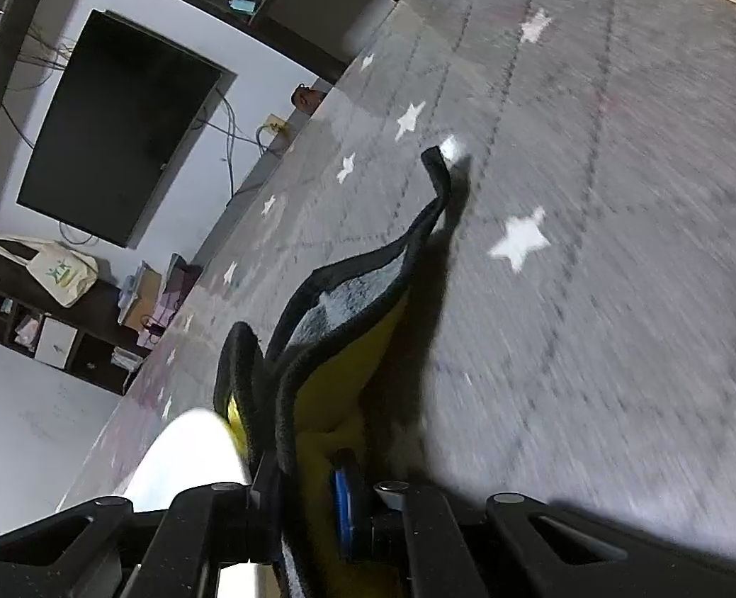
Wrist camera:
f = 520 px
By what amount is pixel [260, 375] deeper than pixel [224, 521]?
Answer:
6.1 cm
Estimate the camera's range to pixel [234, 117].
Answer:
218.2 cm
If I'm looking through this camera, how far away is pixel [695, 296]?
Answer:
9.8 cm
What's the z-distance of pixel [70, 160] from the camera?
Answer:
211.7 cm
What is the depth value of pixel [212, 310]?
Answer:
41.1 cm
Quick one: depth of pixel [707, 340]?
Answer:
9.1 cm
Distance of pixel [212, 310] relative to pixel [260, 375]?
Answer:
28.0 cm
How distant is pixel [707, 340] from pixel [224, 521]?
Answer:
10.0 cm
